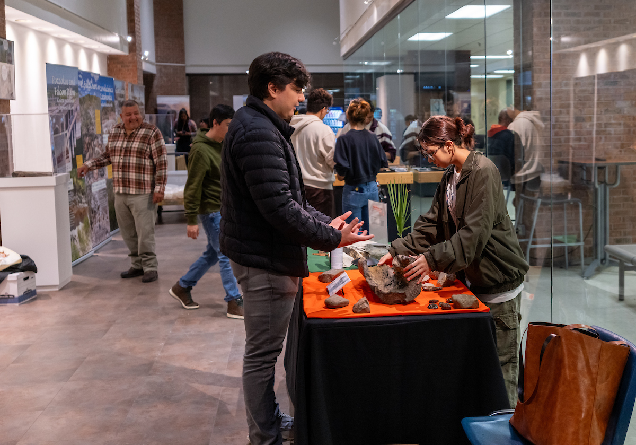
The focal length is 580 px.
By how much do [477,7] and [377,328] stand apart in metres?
3.44

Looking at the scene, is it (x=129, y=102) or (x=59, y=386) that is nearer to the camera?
(x=59, y=386)

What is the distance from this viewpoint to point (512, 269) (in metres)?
2.17

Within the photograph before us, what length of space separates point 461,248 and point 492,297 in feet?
0.95

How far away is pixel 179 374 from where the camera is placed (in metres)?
3.33

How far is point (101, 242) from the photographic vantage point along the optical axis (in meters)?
7.28

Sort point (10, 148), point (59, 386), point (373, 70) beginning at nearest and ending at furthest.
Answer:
point (59, 386), point (10, 148), point (373, 70)

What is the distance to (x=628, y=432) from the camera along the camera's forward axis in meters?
2.46

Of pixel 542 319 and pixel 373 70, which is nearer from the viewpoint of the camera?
pixel 542 319

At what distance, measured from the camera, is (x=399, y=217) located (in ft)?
12.4

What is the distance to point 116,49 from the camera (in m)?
9.77

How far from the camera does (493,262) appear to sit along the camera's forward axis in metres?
2.16

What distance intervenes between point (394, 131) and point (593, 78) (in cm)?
530

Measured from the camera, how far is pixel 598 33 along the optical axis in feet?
9.09

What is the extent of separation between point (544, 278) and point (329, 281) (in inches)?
65.5

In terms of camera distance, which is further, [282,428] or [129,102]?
[129,102]

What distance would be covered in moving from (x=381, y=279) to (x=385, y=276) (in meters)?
0.02

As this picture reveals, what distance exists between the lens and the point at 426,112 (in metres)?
6.27

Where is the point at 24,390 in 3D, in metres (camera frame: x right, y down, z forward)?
(-1.59, 0.91, 3.14)

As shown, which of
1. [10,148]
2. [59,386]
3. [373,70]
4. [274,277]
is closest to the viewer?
[274,277]

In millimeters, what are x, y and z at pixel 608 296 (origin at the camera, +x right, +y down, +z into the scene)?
(1404, 357, 2801)

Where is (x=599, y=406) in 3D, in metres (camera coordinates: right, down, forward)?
(0.72, 0.47, 1.48)

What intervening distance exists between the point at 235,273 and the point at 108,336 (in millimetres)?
2249
